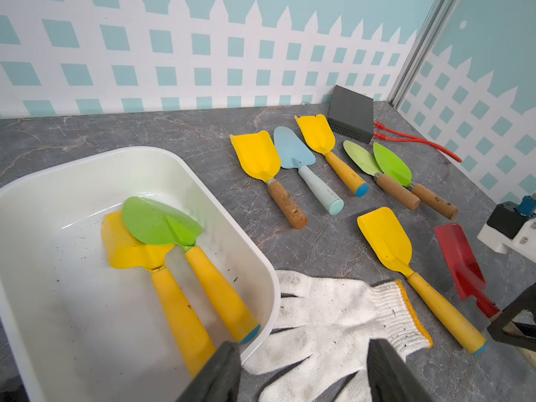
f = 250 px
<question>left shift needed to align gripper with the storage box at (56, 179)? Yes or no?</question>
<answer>Yes.</answer>
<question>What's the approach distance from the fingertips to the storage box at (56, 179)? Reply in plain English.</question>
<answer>About 6.5 in, forward only.</answer>
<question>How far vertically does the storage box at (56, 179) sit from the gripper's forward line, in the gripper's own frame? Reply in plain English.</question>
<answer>I'd say 0.3 in up.</answer>
